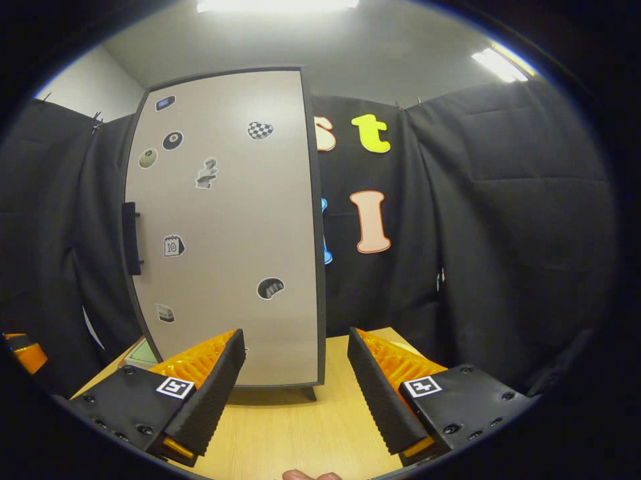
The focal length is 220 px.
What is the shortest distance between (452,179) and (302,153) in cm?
80.5

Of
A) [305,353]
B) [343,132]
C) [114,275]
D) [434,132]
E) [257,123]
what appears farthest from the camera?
[343,132]

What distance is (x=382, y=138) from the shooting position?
112.2cm

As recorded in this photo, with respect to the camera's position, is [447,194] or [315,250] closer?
[315,250]

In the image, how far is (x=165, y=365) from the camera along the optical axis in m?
0.068

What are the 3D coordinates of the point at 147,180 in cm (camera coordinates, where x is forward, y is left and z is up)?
(28.0, 31.2, 13.0)

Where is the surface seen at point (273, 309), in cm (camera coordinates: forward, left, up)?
(35.2, 8.1, -14.1)

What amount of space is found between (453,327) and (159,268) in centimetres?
107.1

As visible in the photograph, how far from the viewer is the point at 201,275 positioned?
320 millimetres

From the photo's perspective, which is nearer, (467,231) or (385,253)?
(467,231)

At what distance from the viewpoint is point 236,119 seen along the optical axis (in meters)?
0.306

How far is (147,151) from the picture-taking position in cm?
27.3

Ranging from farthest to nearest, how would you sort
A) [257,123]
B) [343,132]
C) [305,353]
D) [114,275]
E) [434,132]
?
[343,132]
[434,132]
[114,275]
[305,353]
[257,123]

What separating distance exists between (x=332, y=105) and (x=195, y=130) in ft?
3.587

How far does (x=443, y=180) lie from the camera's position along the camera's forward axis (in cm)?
84.5

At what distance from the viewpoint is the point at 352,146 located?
3.586 feet

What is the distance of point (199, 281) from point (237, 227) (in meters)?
0.128

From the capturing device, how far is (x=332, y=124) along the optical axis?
1062mm

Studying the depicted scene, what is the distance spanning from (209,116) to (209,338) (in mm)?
487

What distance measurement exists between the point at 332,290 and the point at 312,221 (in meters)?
0.793

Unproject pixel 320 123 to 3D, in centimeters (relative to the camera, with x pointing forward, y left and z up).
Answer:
(103.6, -1.8, 74.2)

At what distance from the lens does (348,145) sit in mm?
1087
